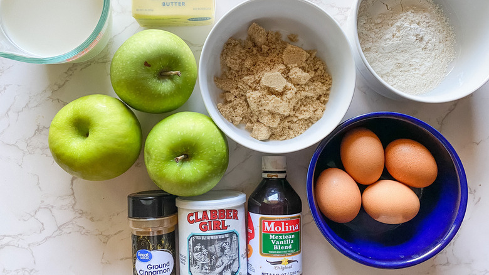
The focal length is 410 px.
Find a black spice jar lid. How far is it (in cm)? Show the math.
Location: (151, 204)
Endpoints: (127, 205), (174, 203)
Size in pixels = √((174 − 127)² + (205 − 203)²) = 47 px
Real size ≈ 4.5 cm
Depth = focal length × real size ÷ size in pixels = 410 × 4.5 ÷ 47 = 39.3 cm
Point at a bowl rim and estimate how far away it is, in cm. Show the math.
Location: (366, 258)
Endpoints: (306, 187), (466, 201)
Size in pixels = √((466 − 306)² + (201 − 187)²) = 161 px
Real size ≈ 15.2 cm
Depth = focal length × real size ÷ size in pixels = 410 × 15.2 ÷ 161 = 38.7 cm
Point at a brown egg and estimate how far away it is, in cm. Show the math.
Location: (390, 202)
Endpoints: (362, 196), (419, 208)
Size in pixels = √((419 − 362)² + (208 − 196)²) = 58 px
Real size ≈ 5.5 cm
Depth = focal length × real size ÷ size in pixels = 410 × 5.5 ÷ 58 = 38.9 cm
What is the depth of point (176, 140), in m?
0.371
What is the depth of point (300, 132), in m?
0.411
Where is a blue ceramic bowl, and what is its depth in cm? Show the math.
Location: (431, 198)
Endpoints: (380, 112), (407, 266)
Size in pixels = √((407 − 380)² + (266 − 112)²) = 156 px
Real size ≈ 15.6 cm
Depth = focal length × real size ÷ size in pixels = 410 × 15.6 ÷ 156 = 41.0 cm
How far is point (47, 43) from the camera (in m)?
0.395
